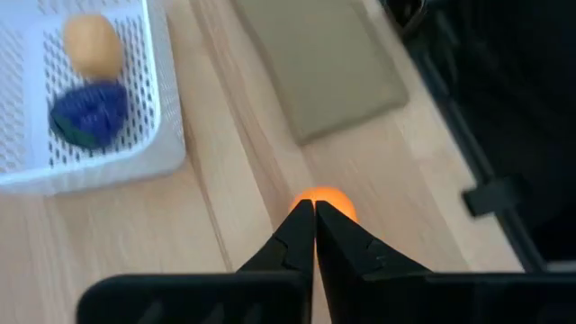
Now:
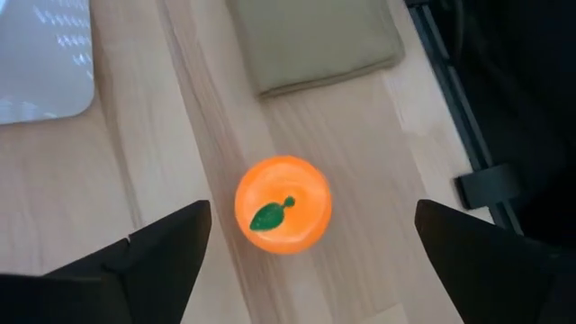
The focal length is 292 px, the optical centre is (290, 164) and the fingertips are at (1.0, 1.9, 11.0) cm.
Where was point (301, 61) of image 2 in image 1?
[329, 112]
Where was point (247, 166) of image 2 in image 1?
[293, 196]
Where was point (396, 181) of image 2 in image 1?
[411, 199]
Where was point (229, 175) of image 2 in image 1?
[280, 203]
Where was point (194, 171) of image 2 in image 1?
[257, 203]
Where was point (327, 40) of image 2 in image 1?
[346, 93]
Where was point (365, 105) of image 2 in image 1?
[381, 140]
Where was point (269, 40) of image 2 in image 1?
[303, 100]
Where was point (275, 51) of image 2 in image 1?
[309, 108]
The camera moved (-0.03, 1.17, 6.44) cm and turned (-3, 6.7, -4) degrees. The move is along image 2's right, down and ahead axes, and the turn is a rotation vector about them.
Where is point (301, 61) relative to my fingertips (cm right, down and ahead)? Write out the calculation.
Match in image 1: (329, 112)
Lens distortion: small
Corrected for the turn = (329, 112) rotated by (3, -6.7, 4) degrees = (299, 98)
Parallax in y = 98 - 61 = 37 px
Pixels from centre = 98 - 164 = -66 px
Depth = (focal length × move down - pixels from centre × move ahead) / parallax = (292 × 1.17 - (-66) × 6.44) / 37 = (341.64 - (-425.04)) / 37 = 766.68 / 37 = 20.7 cm
Right of the camera = (x - centre x) × depth / focal length = (301 - 290) × 20.7 / 292 = 0.8 cm
Down from the camera = (y - centre y) × depth / focal length = (61 - 164) × 20.7 / 292 = -7.3 cm
Offset = (right, down, depth) - fingertips = (0.8, -7.3, 20.7) - (1.0, 1.9, 11.0) = (-0.2, -9.2, 9.7) cm
Would closing now pinch that exact spot? no
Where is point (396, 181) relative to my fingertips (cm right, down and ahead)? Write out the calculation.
Match in image 1: (411, 199)
Lens distortion: small
Corrected for the turn = (411, 199) rotated by (3, -6.7, 4) degrees = (370, 189)
Parallax in x = 370 - 396 = -26 px
Pixels from centre = 370 - 290 = 80 px
Depth = (focal length × move right - pixels from centre × move ahead) / parallax = (292 × (-0.03) - 80 × 6.44) / (-26) = (-8.76 - 515.2) / (-26) = -523.96 / (-26) = 20.2 cm
Right of the camera = (x - centre x) × depth / focal length = (396 - 290) × 20.2 / 292 = 7.3 cm
Down from the camera = (y - centre y) × depth / focal length = (181 - 164) × 20.2 / 292 = 1.2 cm
Offset = (right, down, depth) - fingertips = (7.3, 1.2, 20.2) - (1.0, 1.9, 11.0) = (6.3, -0.7, 9.2) cm
Would closing now pinch that exact spot? no
